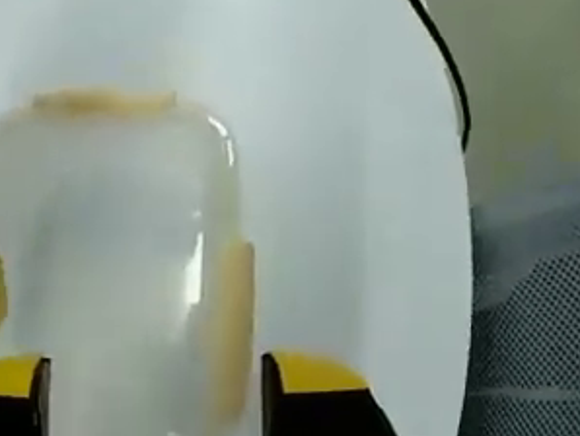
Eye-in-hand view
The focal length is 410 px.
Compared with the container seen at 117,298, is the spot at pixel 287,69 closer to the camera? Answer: No.
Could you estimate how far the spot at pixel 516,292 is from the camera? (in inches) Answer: Around 8.8 inches.
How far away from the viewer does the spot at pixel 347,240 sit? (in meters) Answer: Around 0.223 meters.
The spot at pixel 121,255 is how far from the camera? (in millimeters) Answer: Around 205 millimeters.
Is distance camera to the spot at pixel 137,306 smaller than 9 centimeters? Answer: No.
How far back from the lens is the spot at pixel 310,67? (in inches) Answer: Around 9.8 inches.
